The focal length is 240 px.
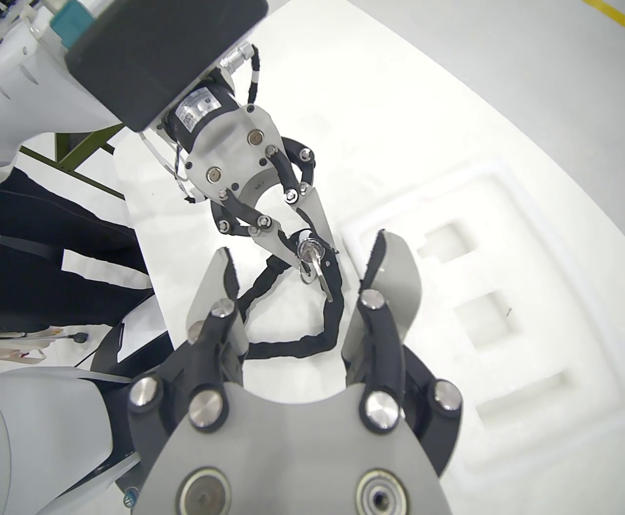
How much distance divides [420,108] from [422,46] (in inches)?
45.05

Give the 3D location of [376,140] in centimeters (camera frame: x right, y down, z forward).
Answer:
(11.0, -16.9, 34.6)

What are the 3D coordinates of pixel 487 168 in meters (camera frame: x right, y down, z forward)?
(0.228, -0.103, 0.275)

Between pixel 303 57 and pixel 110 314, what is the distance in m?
0.841

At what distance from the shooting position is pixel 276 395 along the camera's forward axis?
31.6 centimetres

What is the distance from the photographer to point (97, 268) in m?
1.266

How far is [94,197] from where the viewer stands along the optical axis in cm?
143.4

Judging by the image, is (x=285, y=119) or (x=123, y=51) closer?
(x=123, y=51)

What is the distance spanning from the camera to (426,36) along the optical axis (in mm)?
1061

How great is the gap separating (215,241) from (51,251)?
52.8 cm

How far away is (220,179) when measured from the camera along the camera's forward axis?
17.0 centimetres

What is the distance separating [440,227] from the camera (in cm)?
26.7

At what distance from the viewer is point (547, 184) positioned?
0.881 ft

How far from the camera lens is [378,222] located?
284 mm

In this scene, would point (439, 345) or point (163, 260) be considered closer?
point (439, 345)

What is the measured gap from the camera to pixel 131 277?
3.760ft

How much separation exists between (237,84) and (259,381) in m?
0.539

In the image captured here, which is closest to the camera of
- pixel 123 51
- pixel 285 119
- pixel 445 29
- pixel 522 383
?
pixel 123 51

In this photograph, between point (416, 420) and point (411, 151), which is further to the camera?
point (411, 151)

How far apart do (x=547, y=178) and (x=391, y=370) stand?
14.77 inches

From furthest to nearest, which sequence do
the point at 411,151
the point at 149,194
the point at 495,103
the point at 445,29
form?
the point at 445,29 → the point at 495,103 → the point at 149,194 → the point at 411,151

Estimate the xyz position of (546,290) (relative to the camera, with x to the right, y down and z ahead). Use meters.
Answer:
(0.257, 0.041, 0.227)

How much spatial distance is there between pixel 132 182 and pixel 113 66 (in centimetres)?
49.8
